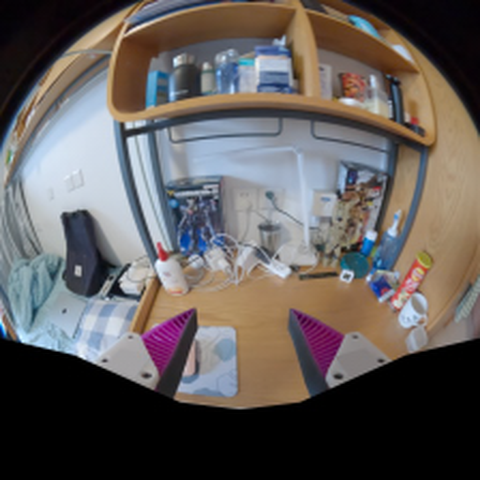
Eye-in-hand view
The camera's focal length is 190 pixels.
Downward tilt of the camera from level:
36°
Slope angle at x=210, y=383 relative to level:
1°
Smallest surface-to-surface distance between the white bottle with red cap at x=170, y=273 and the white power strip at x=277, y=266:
0.268m
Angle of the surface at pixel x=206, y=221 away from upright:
1°
